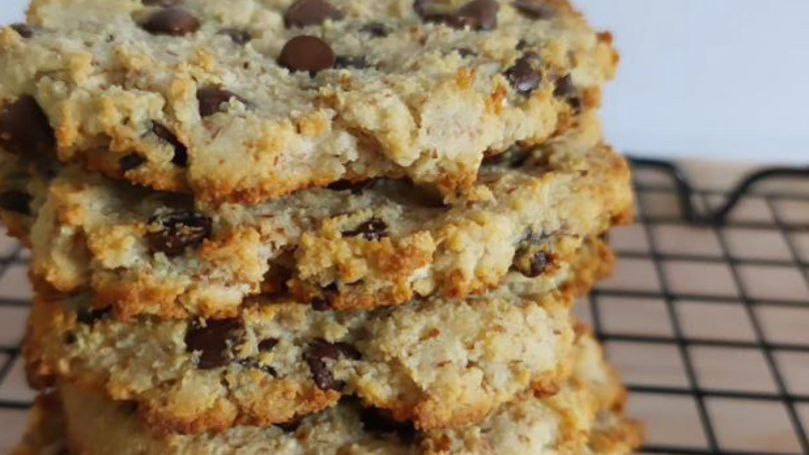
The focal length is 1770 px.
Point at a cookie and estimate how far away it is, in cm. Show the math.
Position in the image: (316, 234)
Opposite edges: (13, 234), (630, 213)
Size in the image = √((630 - 13)² + (234 - 213)²) = 617 px
Real size ≈ 8.3 cm
Distance from the camera = focal length · real size / size in the image = 1770 · 8.3 / 617 = 23.8 cm
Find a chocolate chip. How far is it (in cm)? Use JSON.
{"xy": [178, 232], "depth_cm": 23.5}
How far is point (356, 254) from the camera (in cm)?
23.3
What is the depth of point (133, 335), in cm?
24.6
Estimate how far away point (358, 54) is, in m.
0.26
